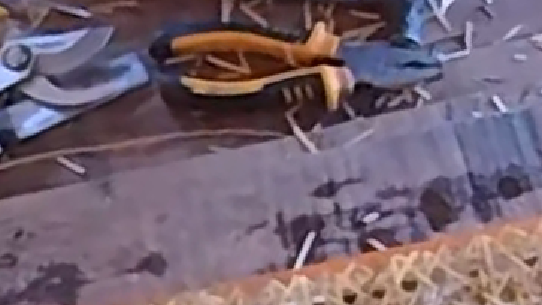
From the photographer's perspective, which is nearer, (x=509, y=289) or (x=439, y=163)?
(x=509, y=289)

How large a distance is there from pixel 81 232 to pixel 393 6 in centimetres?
23.1

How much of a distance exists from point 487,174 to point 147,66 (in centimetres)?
21.7

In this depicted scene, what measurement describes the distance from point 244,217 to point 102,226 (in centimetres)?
6.7

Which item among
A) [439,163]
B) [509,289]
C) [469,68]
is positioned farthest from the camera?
[469,68]

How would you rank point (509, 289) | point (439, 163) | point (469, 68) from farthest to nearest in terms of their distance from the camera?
point (469, 68), point (439, 163), point (509, 289)

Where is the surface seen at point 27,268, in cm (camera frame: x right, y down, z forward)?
(-11.3, 5.4, 51.2)

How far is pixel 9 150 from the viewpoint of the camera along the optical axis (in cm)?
61.6

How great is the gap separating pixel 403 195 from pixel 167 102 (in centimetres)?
16.9

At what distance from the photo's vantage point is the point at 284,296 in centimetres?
46.5

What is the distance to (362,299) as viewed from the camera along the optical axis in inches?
18.52

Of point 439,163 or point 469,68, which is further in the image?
point 469,68

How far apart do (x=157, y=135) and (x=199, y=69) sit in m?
0.047

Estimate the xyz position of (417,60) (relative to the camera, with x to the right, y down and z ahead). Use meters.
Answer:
(0.083, -0.052, 0.616)

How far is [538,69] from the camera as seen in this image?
2.029 feet

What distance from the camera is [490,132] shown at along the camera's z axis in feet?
1.734

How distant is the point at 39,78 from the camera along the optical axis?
2.049 ft

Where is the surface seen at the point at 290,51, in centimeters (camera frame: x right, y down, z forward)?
(1.1, -5.7, 61.7)

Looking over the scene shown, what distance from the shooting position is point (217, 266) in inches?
20.05

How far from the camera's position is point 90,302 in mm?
506

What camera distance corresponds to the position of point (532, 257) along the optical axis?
0.472 m

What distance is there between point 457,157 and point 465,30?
13.2 centimetres
